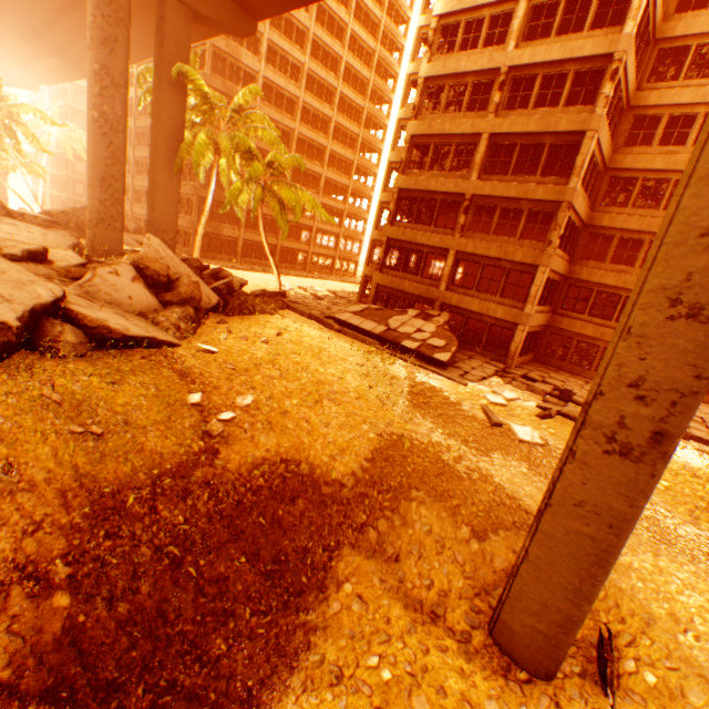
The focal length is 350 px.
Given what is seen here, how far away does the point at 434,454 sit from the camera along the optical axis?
9.95 metres

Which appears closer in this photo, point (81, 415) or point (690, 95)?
point (81, 415)

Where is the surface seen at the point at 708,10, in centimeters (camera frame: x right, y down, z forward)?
(1679, -1631, 1681)

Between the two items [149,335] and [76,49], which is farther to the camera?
[76,49]

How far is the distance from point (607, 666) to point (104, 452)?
9.27m

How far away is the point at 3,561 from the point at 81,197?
2697 inches

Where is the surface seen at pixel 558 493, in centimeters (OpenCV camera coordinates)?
(324, 220, 562)

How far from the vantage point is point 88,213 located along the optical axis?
18.7 m

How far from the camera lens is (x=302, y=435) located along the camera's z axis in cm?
867

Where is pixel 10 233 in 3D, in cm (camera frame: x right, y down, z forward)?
(-1651, -582, 1702)

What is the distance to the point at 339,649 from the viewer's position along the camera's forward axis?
5.91m

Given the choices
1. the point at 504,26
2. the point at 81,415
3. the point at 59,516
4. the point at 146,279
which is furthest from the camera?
the point at 504,26

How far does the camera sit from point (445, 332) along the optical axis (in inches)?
741

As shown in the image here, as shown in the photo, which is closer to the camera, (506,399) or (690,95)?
(506,399)

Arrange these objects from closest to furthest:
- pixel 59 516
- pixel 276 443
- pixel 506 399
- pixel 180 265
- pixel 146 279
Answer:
pixel 59 516, pixel 276 443, pixel 146 279, pixel 180 265, pixel 506 399

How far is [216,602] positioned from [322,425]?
428cm

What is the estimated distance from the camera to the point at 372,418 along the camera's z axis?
408 inches

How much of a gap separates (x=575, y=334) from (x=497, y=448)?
14.0m

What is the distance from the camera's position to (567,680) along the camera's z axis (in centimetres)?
620

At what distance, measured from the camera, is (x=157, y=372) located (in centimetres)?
803

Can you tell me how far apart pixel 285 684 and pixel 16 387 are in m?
6.37

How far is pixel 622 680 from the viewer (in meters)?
6.23

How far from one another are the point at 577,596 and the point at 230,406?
7343 millimetres
